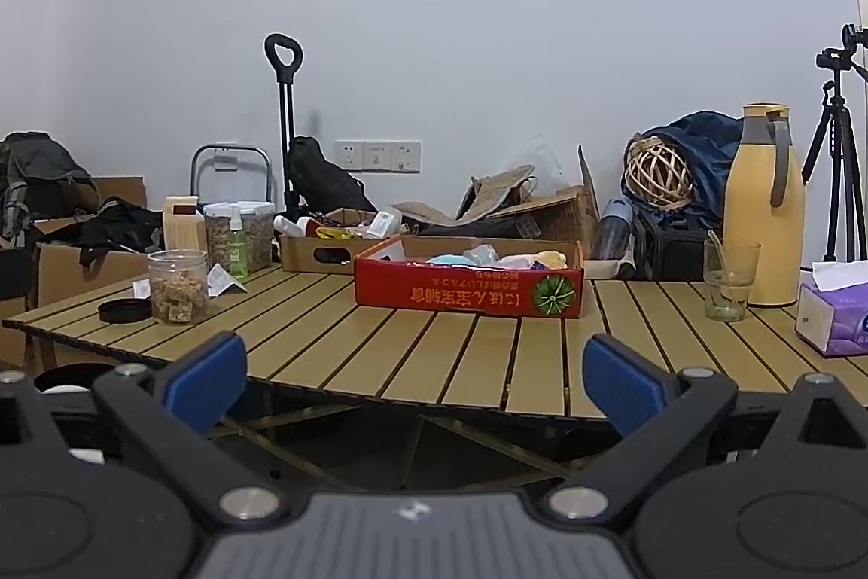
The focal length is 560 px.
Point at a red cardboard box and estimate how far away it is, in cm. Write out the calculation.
Pixel: (388, 280)
Edge pixels: (354, 272), (582, 280)
Apparent span = √((582 − 354)² + (280 − 272)²) = 228 px
True span ≈ 32.1 cm
Distance from the camera = focal length × true span / apparent span = 560 × 32.1 / 228 = 78.8 cm
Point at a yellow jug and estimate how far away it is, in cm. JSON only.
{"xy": [764, 191], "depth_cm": 72.1}
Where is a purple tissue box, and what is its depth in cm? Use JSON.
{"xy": [852, 321], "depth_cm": 49.7}
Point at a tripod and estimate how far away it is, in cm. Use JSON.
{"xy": [839, 59], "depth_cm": 104.3}
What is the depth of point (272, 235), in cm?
110.2
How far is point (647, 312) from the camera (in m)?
0.755
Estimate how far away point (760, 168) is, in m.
0.731
